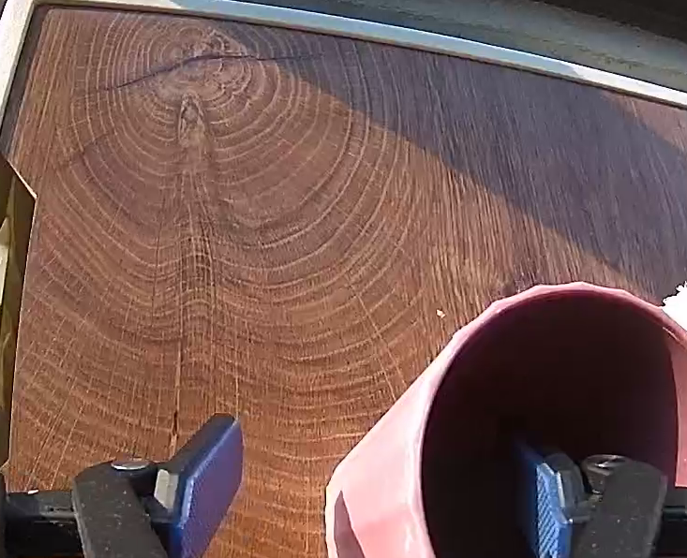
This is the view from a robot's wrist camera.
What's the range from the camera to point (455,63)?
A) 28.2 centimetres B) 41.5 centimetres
A

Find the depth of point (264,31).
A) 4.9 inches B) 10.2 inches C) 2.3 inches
B

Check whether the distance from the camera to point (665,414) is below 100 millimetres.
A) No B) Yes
A

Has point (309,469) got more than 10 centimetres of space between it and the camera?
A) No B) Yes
B

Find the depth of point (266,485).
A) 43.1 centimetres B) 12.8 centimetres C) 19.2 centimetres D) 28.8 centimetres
C

